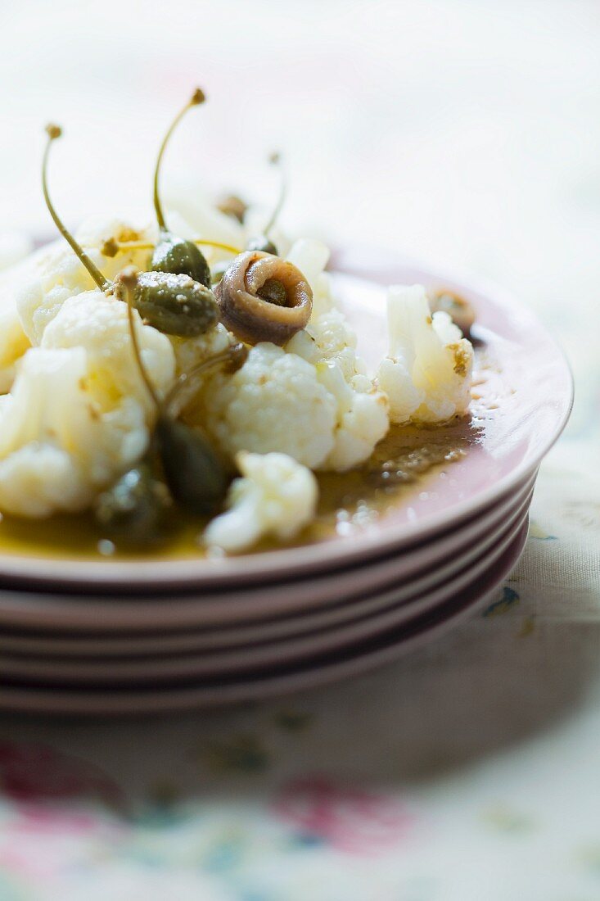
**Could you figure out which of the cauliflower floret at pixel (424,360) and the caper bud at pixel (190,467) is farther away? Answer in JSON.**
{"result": "cauliflower floret"}

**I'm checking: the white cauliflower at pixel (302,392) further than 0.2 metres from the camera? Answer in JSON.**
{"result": true}

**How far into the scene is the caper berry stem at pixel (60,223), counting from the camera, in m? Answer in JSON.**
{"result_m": 0.336}

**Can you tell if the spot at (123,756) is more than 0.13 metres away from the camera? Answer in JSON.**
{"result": true}

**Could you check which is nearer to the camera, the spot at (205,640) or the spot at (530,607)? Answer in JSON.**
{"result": "spot at (205,640)"}

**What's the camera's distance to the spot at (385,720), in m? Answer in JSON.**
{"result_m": 0.303}

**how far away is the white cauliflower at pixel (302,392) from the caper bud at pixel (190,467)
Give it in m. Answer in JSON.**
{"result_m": 0.036}

